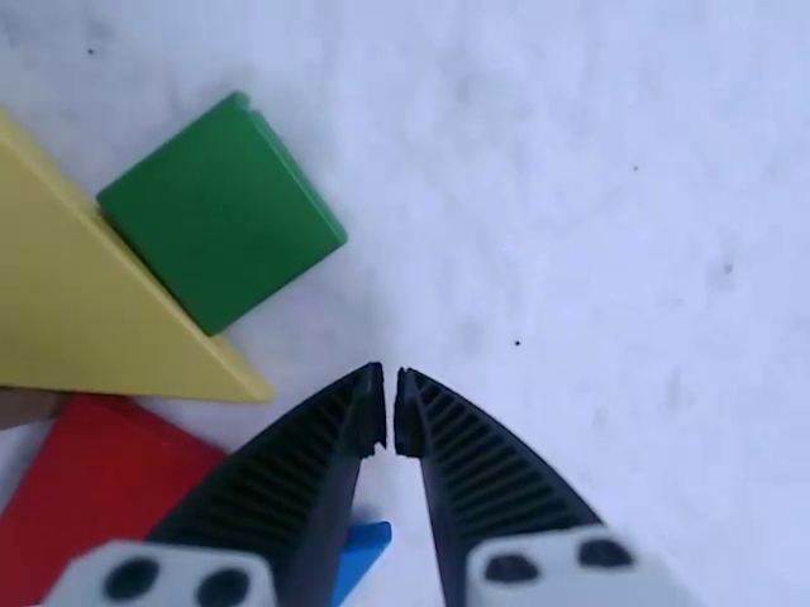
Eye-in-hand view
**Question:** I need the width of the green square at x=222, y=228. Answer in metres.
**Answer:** 0.036

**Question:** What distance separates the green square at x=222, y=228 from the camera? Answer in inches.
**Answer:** 4.5

